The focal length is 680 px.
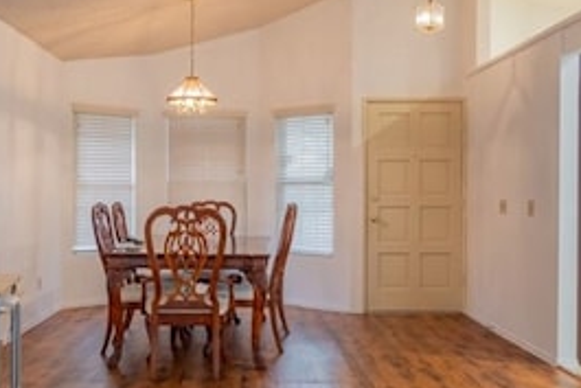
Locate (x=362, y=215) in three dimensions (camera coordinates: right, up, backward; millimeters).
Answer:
(670, -208, -6564)

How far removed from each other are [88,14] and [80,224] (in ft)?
7.45

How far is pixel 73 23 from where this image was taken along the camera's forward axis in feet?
17.3

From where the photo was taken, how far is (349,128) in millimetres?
6573

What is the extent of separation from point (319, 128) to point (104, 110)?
2.15 meters

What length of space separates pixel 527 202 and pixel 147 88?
384cm

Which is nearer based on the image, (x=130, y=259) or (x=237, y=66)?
(x=130, y=259)

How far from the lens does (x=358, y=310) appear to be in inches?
258

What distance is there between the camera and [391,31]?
6595 mm

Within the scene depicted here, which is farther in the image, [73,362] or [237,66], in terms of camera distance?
[237,66]

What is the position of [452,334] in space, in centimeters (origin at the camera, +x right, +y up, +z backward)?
(131, -115, -572)

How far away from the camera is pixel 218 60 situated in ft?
23.3

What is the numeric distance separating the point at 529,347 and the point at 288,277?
2.60 metres

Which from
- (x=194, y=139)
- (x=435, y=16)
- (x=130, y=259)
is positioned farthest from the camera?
(x=194, y=139)

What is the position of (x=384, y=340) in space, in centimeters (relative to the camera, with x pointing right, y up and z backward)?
(72, -115, -539)

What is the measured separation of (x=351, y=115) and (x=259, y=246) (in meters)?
2.05

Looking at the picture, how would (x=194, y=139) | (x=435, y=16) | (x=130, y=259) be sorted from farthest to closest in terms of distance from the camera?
1. (x=194, y=139)
2. (x=435, y=16)
3. (x=130, y=259)

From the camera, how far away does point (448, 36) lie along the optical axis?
6669 mm

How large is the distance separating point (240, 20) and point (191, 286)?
11.0 feet

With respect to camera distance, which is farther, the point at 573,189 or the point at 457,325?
the point at 457,325

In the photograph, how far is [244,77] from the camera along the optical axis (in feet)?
23.6

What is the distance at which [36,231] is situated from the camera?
18.6 feet

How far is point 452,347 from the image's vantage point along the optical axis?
5234 millimetres
